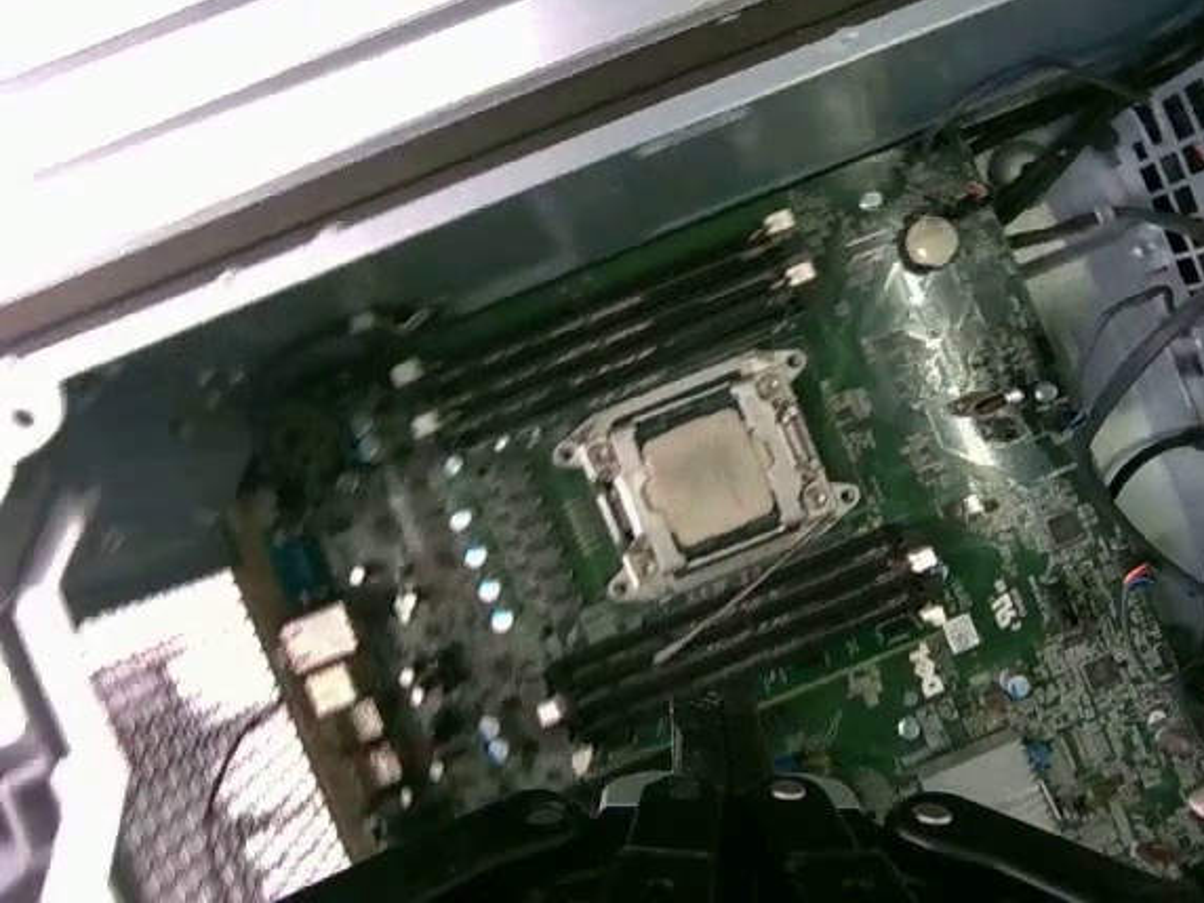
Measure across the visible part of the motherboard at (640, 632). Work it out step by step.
True size ~ 30.0 cm
Opposite edges: (305, 736), (1079, 496)
Size in pixels = sqrt((1079 - 305)**2 + (736 - 496)**2) = 810 px
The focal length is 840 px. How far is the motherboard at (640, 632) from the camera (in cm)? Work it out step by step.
Depth = focal length * true size / size in pixels = 840 * 30.0 / 810 = 31.1 cm
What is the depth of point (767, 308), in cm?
31.9
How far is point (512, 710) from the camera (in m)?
0.318
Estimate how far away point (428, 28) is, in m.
0.343
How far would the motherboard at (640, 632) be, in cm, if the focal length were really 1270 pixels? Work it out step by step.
Depth = focal length * true size / size in pixels = 1270 * 30.0 / 810 = 47.0 cm
